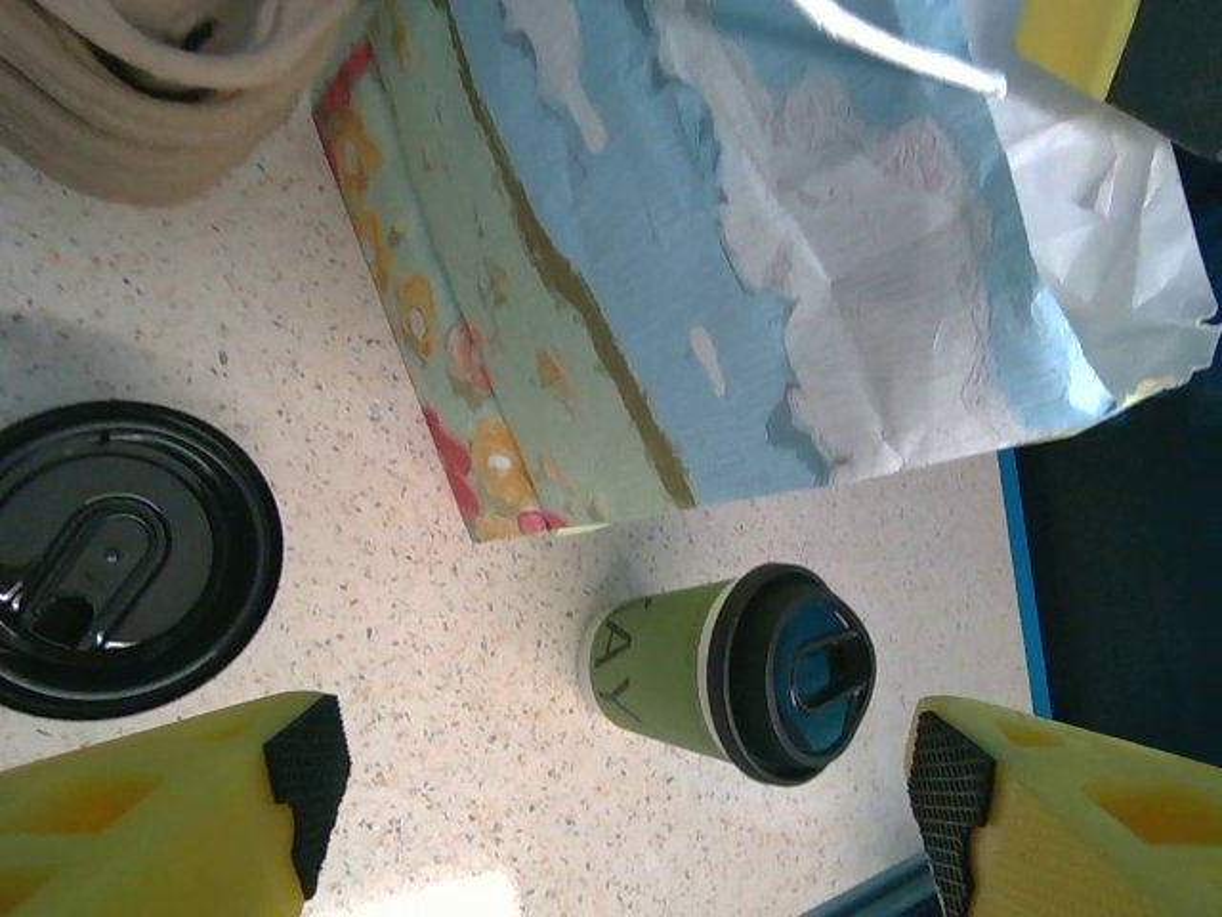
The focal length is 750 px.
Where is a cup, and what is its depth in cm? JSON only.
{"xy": [749, 669], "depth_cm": 28.3}
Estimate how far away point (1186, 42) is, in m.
0.181
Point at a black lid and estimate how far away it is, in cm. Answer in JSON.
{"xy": [142, 545], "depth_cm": 22.7}
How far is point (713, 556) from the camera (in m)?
0.451
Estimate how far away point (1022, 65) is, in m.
0.202
